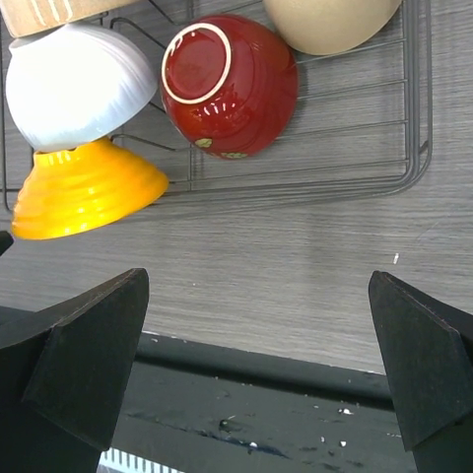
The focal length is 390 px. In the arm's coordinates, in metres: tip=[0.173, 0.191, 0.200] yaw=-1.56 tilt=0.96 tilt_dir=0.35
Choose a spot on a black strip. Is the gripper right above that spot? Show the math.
Black strip: at (271, 385)
Where the gripper would land: (357, 259)
Error right in the image ≈ -0.078 m
Error up in the image ≈ -0.120 m
Image right, in the arm's axes = (cos(yaw), sin(yaw)) = (cos(-1.56), sin(-1.56)) = (0.011, -1.000)
Image up, in the arm's axes = (-sin(yaw), cos(yaw)) = (1.000, 0.011)
Move = error right * image right + error up * image up = -0.078 * (0.011, -1.000) + (-0.120) * (1.000, 0.011) = (-0.121, 0.077) m
New position = tip + move = (0.173, 0.191) + (-0.121, 0.077) = (0.052, 0.268) m
Length of the move = sqrt((-0.121)^2 + 0.077^2) = 0.143 m
Lined up (within 0.02 m)? 0.143 >= 0.02, so no
